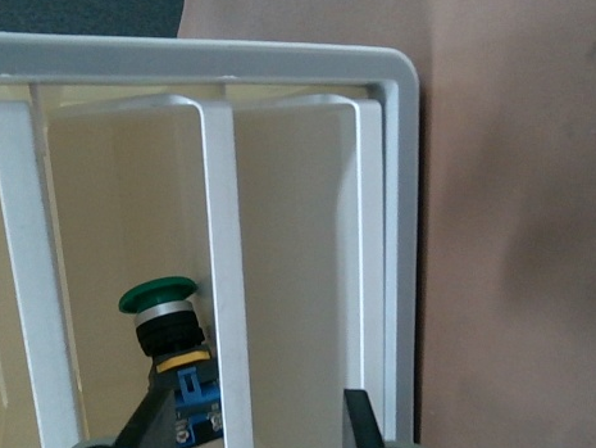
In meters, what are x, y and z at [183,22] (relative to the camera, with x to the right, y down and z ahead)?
(-0.128, -0.224, 0.559)

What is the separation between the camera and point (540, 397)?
0.175 m

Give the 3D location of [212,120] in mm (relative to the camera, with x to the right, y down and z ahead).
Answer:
(-32, -38, 183)

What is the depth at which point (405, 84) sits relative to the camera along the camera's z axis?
210mm

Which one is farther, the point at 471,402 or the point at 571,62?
the point at 471,402

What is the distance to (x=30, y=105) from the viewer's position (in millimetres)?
156

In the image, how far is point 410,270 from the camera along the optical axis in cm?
22.5

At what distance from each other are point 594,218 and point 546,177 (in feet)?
0.069

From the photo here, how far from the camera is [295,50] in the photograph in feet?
0.609

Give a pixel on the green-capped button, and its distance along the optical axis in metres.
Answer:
(160, 315), 0.234 metres

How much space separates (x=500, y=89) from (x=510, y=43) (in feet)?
0.051

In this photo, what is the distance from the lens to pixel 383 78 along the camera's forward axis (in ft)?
0.673

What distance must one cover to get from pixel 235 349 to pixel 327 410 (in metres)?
0.091

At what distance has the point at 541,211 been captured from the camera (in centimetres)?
16.9

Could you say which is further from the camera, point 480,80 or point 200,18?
point 200,18

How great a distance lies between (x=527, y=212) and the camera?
17.5 cm

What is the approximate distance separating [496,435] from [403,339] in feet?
0.177

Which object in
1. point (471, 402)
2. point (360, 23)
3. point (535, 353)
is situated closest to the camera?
point (535, 353)
